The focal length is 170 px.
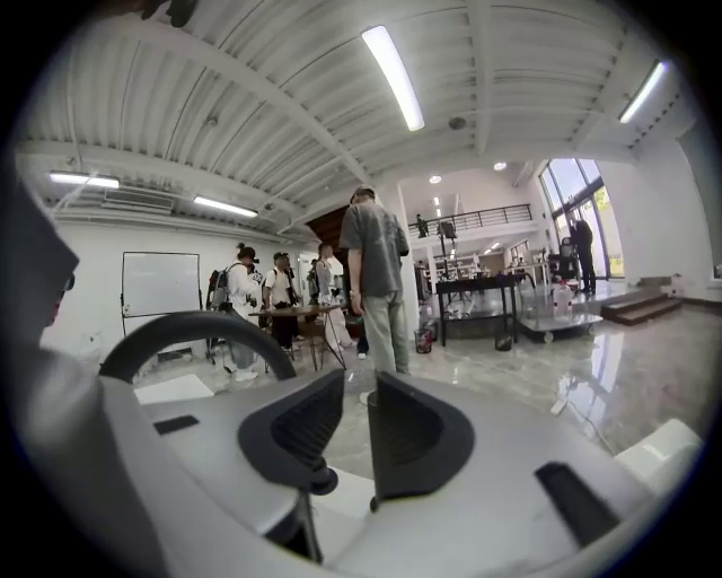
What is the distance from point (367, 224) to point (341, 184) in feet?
7.926

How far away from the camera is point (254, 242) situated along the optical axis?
3.837 metres

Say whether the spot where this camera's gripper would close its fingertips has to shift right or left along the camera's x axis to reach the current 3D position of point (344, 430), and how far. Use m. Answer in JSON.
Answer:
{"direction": "left", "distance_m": 0.094}

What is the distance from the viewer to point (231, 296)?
1563mm

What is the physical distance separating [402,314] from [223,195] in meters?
3.615

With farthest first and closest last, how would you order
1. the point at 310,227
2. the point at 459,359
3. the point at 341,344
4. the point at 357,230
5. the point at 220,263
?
the point at 310,227 > the point at 220,263 > the point at 341,344 > the point at 459,359 > the point at 357,230

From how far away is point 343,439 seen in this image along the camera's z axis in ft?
2.704

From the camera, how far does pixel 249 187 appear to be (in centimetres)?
235.8

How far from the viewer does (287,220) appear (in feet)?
12.519

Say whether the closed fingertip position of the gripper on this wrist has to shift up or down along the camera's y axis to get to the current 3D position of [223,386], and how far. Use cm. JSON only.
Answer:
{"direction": "down", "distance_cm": 101.3}

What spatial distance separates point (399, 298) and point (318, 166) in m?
2.482

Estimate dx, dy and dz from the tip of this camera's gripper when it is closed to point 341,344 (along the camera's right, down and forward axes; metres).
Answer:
(-0.280, 0.822, 2.369)

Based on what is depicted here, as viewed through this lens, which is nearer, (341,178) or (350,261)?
(350,261)

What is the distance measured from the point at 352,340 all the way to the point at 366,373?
1.243 metres

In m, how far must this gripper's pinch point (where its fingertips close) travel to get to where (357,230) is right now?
1.040

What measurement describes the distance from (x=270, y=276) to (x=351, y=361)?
166.6 cm

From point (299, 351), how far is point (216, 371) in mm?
1250

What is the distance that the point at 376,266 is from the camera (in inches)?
41.35

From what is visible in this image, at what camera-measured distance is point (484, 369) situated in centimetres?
126.5

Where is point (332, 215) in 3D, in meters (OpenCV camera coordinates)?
(-0.662, -1.726, 3.784)

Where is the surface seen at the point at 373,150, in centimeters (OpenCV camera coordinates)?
(20.6, -203.2, 208.6)

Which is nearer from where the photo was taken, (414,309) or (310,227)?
(414,309)

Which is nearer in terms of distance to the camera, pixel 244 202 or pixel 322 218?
pixel 244 202

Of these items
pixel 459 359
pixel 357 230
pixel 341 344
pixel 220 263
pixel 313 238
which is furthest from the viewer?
pixel 313 238

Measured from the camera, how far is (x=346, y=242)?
42.32 inches

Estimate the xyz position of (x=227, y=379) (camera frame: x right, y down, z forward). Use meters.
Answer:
(-1.545, 1.075, 1.509)

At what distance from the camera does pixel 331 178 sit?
2672mm
